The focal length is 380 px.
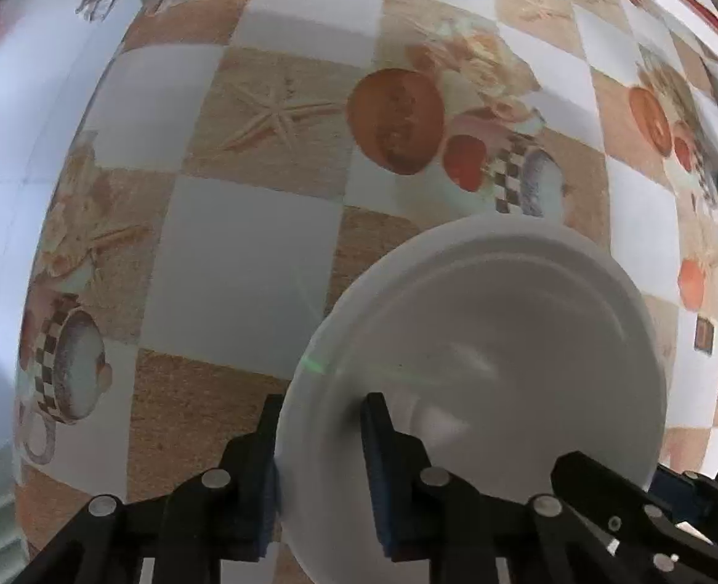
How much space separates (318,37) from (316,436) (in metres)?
0.171

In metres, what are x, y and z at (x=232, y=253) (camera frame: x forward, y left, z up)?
(0.137, 0.048, 0.015)

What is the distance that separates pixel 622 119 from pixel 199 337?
9.95 inches

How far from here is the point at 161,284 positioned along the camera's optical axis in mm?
133

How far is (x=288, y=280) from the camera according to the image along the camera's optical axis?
13.9 cm

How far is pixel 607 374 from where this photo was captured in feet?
0.399

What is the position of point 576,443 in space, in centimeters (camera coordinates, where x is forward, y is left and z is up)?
(12.8, -9.1, -6.0)

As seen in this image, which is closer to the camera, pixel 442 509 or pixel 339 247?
pixel 442 509

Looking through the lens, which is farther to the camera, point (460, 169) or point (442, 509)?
point (460, 169)

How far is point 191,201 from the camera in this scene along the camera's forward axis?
0.138 metres

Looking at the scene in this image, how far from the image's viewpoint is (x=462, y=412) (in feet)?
0.442

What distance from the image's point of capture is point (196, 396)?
0.130 meters

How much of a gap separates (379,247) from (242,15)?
0.142 metres

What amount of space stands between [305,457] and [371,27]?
18.8 centimetres

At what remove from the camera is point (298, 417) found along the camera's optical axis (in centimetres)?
9.4

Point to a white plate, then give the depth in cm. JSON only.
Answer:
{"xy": [492, 372], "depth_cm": 13.6}

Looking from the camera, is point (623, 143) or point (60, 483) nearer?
point (60, 483)

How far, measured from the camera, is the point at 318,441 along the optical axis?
0.327 ft
